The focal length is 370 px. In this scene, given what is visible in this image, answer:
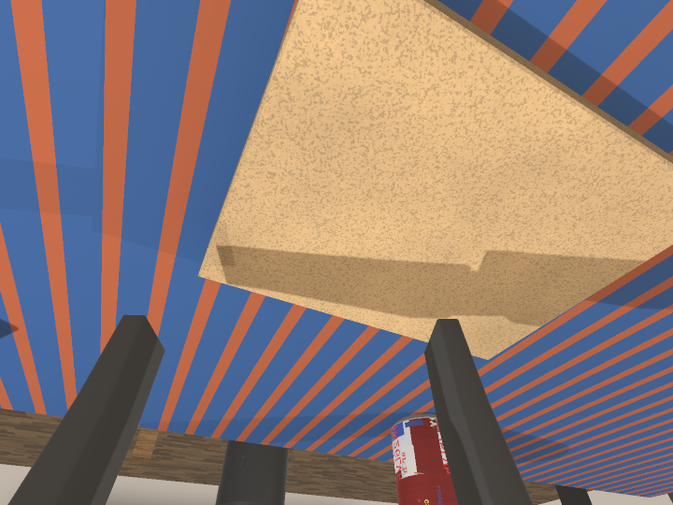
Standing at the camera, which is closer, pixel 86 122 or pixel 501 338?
pixel 86 122

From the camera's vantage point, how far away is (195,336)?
0.222 m

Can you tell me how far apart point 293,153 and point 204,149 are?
0.139 feet

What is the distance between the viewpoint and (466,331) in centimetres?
18.0

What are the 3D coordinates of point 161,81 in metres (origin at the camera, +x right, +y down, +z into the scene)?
(-0.055, -0.054, 0.117)

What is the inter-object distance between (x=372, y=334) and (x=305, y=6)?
175 mm

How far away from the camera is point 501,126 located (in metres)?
0.105

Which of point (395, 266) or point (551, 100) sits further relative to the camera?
point (395, 266)

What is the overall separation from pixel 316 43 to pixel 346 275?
0.085m

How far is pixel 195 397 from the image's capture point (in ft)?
0.930

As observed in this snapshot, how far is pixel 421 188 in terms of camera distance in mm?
120

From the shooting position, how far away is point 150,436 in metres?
1.986

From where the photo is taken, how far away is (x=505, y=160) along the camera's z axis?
0.113m

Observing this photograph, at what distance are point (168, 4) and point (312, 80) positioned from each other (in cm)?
4.7

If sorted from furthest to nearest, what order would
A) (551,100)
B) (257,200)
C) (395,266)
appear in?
(395,266)
(257,200)
(551,100)

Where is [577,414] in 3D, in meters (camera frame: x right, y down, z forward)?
(0.201, 0.136, 0.311)

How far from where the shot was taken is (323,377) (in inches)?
10.25

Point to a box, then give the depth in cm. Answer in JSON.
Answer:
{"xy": [432, 180], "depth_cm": 11.8}
